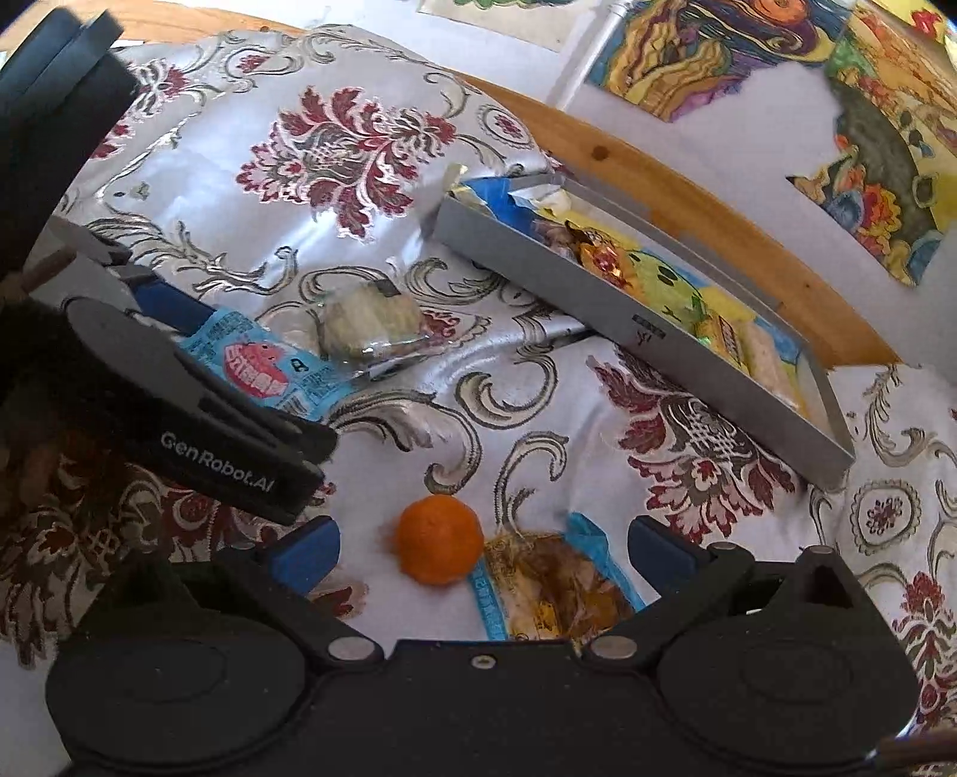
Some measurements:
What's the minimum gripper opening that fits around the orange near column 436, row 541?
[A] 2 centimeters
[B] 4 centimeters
B
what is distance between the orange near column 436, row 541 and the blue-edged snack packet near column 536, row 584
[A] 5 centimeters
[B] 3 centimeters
A
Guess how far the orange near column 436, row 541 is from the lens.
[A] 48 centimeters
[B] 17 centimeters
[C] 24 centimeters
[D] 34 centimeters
B
